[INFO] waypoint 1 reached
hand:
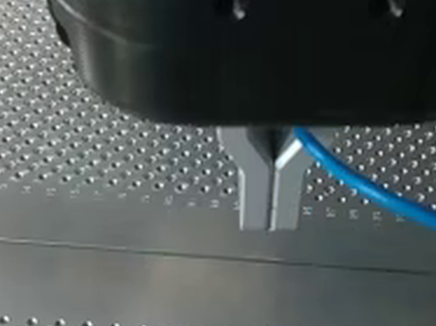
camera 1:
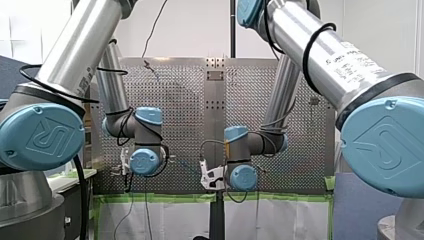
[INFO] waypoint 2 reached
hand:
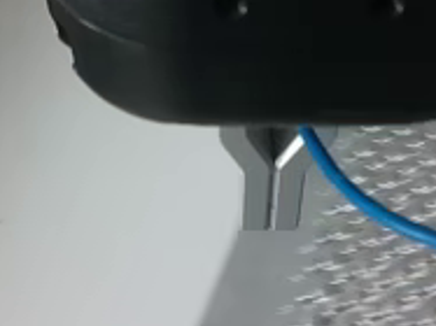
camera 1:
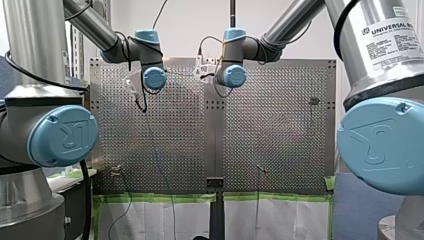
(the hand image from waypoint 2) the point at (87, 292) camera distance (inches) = 49.8
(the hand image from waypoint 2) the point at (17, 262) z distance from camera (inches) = 54.4
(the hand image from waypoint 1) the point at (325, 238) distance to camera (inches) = 23.1
